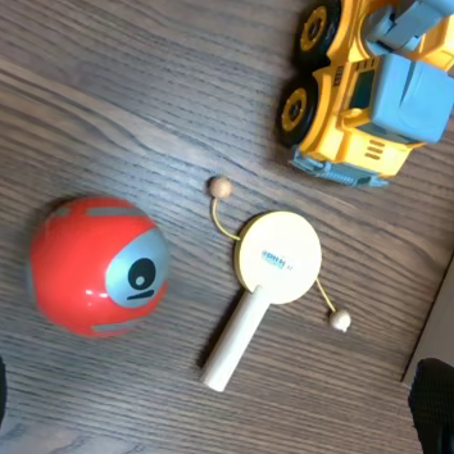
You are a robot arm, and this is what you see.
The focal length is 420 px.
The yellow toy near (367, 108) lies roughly 13.4 cm from the fingertips.
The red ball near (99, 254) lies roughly 7.4 cm from the fingertips.
